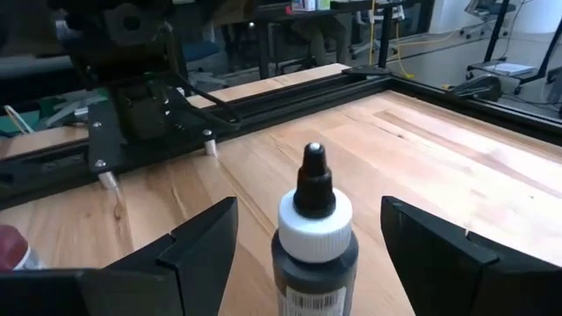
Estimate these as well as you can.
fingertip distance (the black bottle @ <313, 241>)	1.7 centimetres
